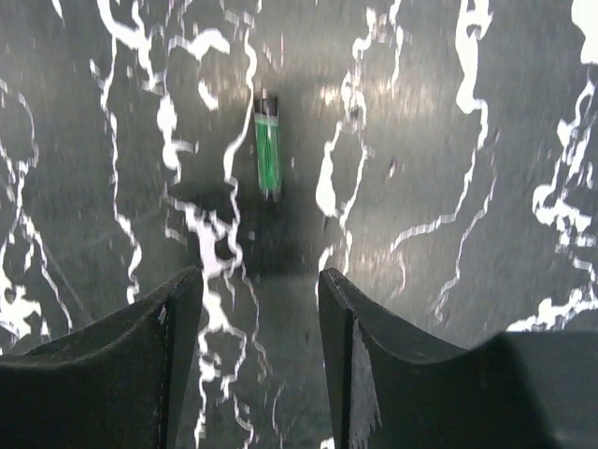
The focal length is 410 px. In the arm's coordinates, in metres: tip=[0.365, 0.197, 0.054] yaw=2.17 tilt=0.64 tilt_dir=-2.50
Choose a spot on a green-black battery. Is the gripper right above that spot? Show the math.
Green-black battery: pixel (265, 102)
Where the gripper would land: (263, 247)
Error right in the picture ≈ 0.002 m
Error up in the picture ≈ 0.064 m
Picture right, in the arm's axes = (cos(yaw), sin(yaw)) = (cos(2.17), sin(2.17)) = (-0.564, 0.826)
Picture up, in the arm's axes = (-sin(yaw), cos(yaw)) = (-0.826, -0.564)
Move = error right × picture right + error up × picture up = 0.002 × (-0.564, 0.826) + 0.064 × (-0.826, -0.564) = (-0.054, -0.034) m
New position = tip + move = (0.365, 0.197) + (-0.054, -0.034) = (0.311, 0.163) m
Length of the move = √((-0.054)² + (-0.034)²) = 0.064 m
Lined up (within 0.02 m)? 0.064 ≥ 0.02, so no
